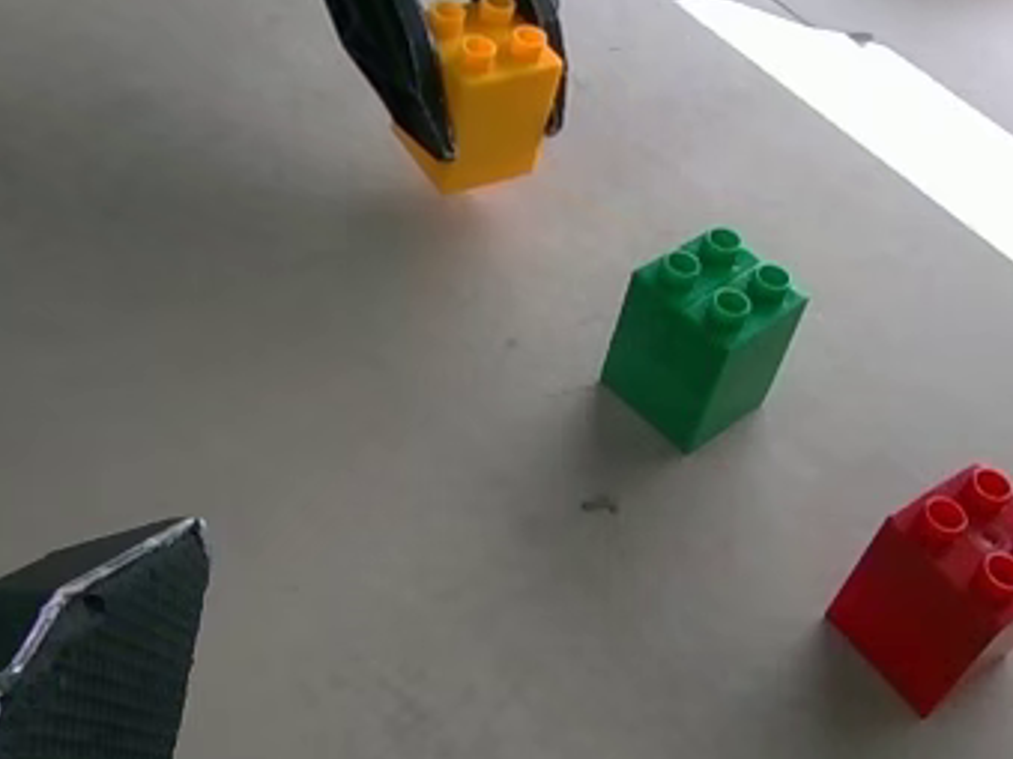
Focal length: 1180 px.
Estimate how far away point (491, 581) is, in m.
0.252
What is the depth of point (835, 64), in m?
0.419
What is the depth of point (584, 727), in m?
0.232
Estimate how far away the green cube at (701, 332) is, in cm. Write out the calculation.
True span ~ 4.6 cm
Endpoints: (637, 408), (761, 263)
Span in pixels = sqrt((761 - 637)**2 + (408 - 263)**2) = 191 px
Depth = focal length * true span / span in pixels = 1180 * 4.6 / 191 = 28.4 cm
